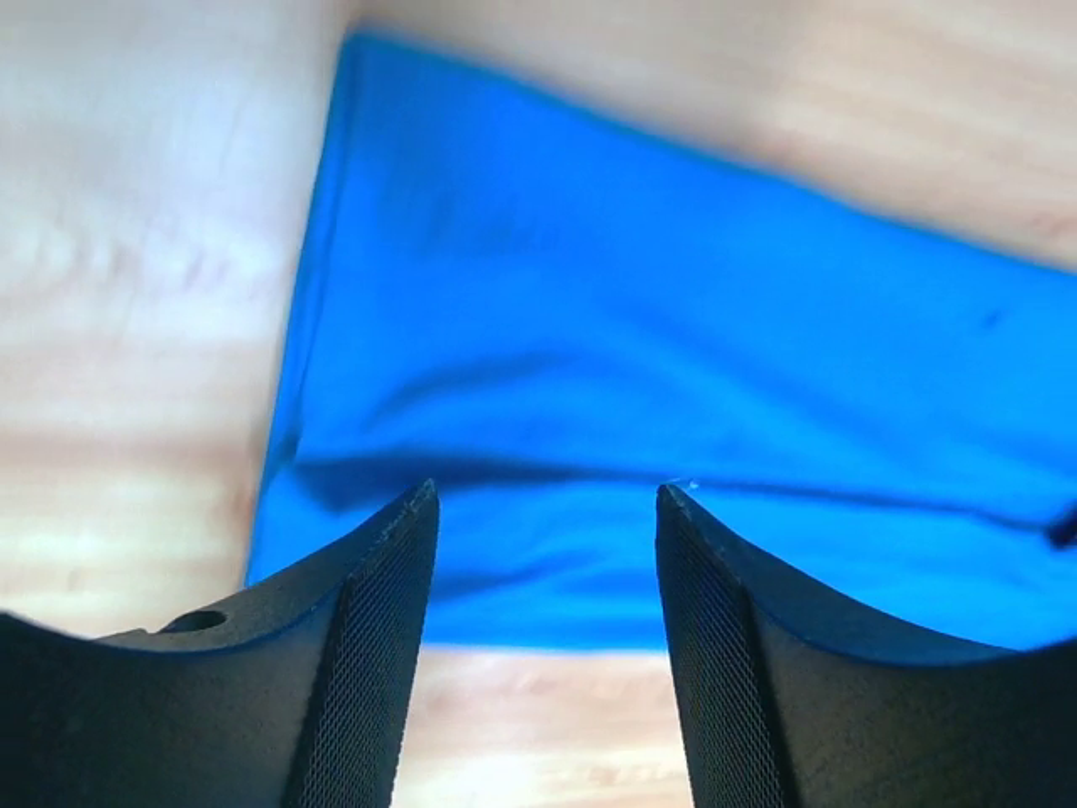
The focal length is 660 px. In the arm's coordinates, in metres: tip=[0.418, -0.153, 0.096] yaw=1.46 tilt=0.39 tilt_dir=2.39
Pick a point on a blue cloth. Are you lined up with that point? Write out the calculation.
Blue cloth: at (562, 312)
Spot straight below the gripper: (488, 344)
Error right in the picture ≈ 0.025 m
Error up in the picture ≈ 0.010 m
Picture right, in the arm's axes = (cos(yaw), sin(yaw)) = (cos(1.46), sin(1.46)) = (0.111, 0.994)
Picture up, in the arm's axes = (-sin(yaw), cos(yaw)) = (-0.994, 0.111)
Move = error right · picture right + error up · picture up = 0.025 · (0.111, 0.994) + 0.010 · (-0.994, 0.111) = (-0.007, 0.026) m
Goal = tip + move = (0.418, -0.153) + (-0.007, 0.026) = (0.411, -0.127) m
Length of the move = √((-0.007)² + 0.026²) = 0.027 m
Lined up (within 0.02 m)? 0.027 ≥ 0.02, so no
